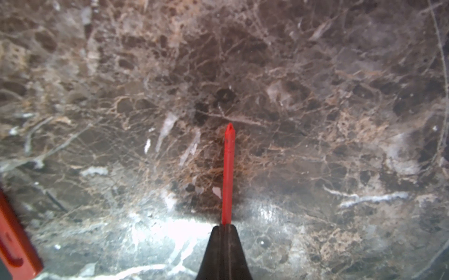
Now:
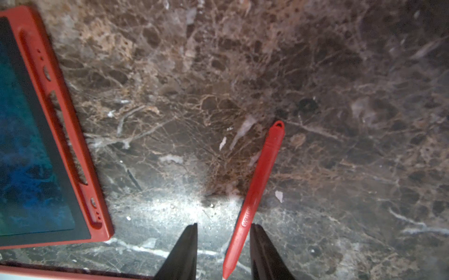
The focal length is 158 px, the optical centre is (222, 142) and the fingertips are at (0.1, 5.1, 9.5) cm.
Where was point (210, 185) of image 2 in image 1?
[143, 193]
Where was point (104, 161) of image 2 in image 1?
[16, 185]
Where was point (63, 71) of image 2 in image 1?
out of view
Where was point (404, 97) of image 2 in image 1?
[312, 77]
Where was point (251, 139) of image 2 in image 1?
[176, 137]
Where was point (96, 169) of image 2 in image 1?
[7, 197]
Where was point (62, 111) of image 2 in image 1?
out of view
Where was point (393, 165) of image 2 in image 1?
[317, 143]
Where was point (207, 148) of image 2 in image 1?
[131, 153]
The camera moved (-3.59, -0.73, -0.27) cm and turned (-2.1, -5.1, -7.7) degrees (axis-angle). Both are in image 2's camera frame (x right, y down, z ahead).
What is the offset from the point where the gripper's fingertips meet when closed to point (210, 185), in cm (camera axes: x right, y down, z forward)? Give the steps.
Same point in image 1: (143, 193)
Lens distortion: small
Corrected for the turn = (143, 193) rotated by (2.1, 5.1, 7.7) degrees = (155, 175)
Parallax in x = 155 - 210 = -55 px
Pixels from centre = 155 - 222 = -67 px
Depth = (focal length * move right - pixels from centre * move ahead) / parallax = (158 * (-3.59) - (-67) * (-0.27)) / (-55) = (-567.22 - 18.09) / (-55) = -585.31 / (-55) = 10.6 cm
Right of the camera ≈ -0.8 cm
Down from the camera ≈ 2.7 cm
From the fingertips = (right, down, depth) - fingertips = (-0.8, 2.7, 10.6) - (0.1, 5.1, 9.5) = (-0.9, -2.4, 1.1) cm
Between the fingers? no
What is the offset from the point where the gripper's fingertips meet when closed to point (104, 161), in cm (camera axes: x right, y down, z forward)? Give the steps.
Same point in image 1: (16, 185)
Lens distortion: small
Corrected for the turn = (16, 185) rotated by (2.1, 5.1, 7.7) degrees = (48, 151)
Parallax in x = 48 - 104 = -56 px
Pixels from centre = 48 - 222 = -174 px
Depth = (focal length * move right - pixels from centre * move ahead) / parallax = (158 * (-3.59) - (-174) * (-0.27)) / (-56) = (-567.22 - 46.98) / (-56) = -614.2 / (-56) = 11.0 cm
Right of the camera = (x - centre x) * depth / focal length = (104 - 222) * 11.0 / 158 = -8.2 cm
Down from the camera = (y - centre y) * depth / focal length = (161 - 142) * 11.0 / 158 = 1.3 cm
From the fingertips = (right, down, depth) - fingertips = (-8.2, 1.3, 11.0) - (0.1, 5.1, 9.5) = (-8.3, -3.8, 1.5) cm
Between the fingers? no
